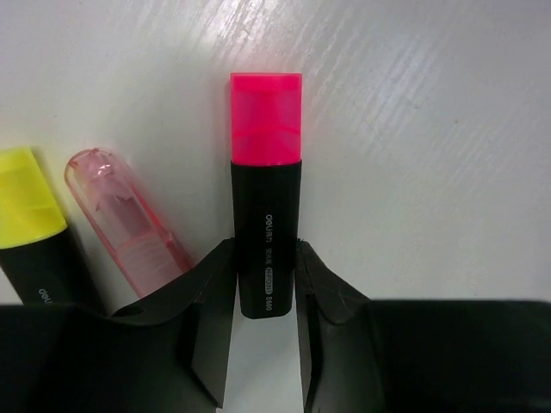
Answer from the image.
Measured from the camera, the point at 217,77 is 12.6 cm away.
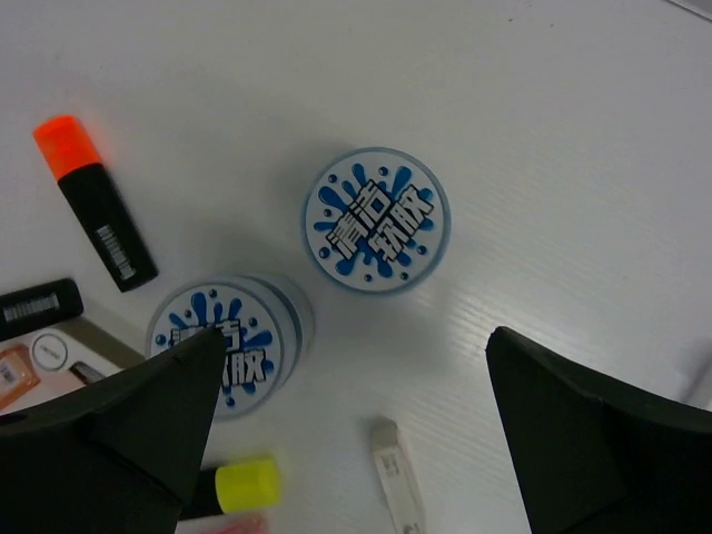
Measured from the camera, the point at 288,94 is 25.3 cm away.
